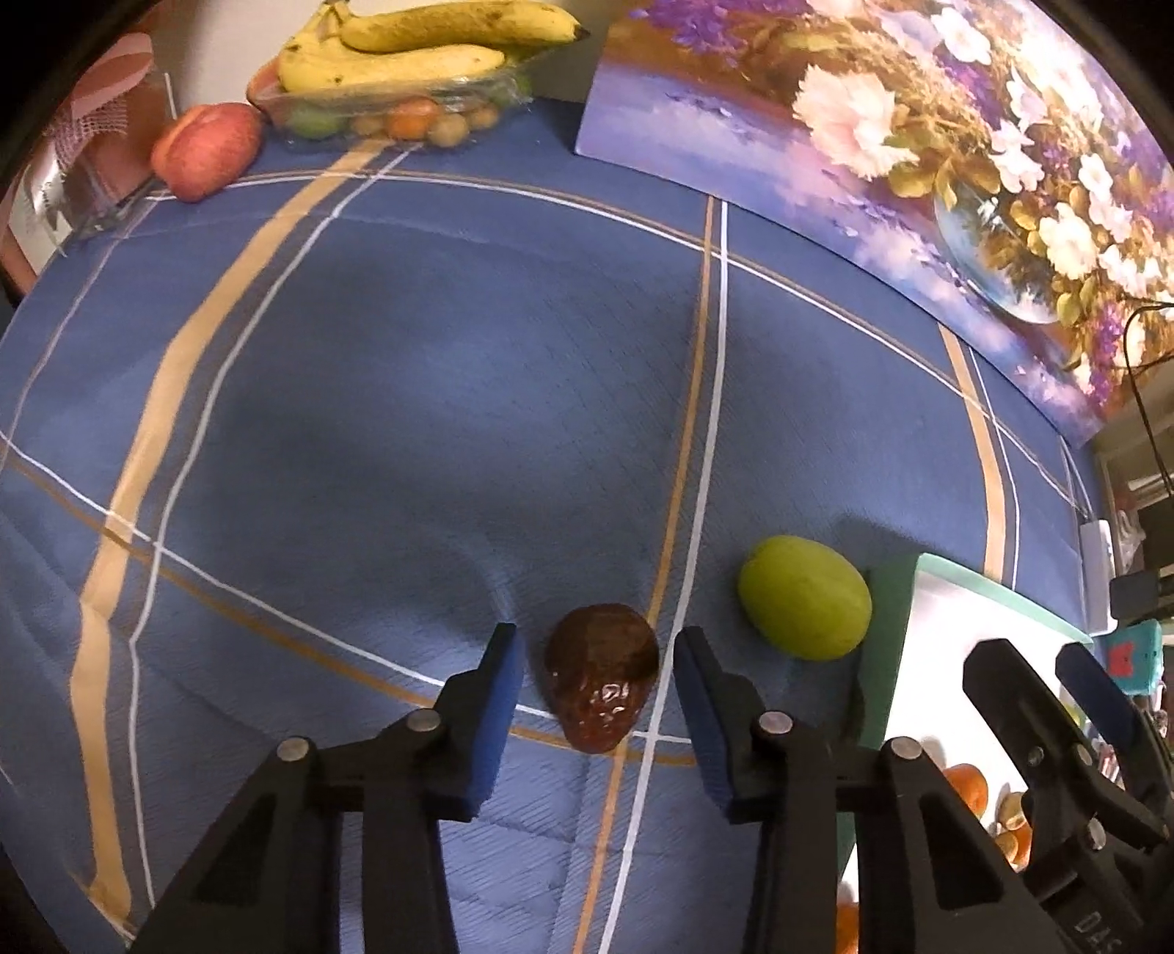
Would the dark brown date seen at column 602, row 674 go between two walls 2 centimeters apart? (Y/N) N.
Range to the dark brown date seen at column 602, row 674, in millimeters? 110 millimeters.
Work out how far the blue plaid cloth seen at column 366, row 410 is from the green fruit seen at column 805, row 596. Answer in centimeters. 15.9 centimeters.
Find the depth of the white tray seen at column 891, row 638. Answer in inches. 5.4 inches.
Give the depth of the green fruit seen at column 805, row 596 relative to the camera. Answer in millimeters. 126 millimeters.
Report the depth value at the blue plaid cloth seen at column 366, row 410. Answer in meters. 0.142 meters.
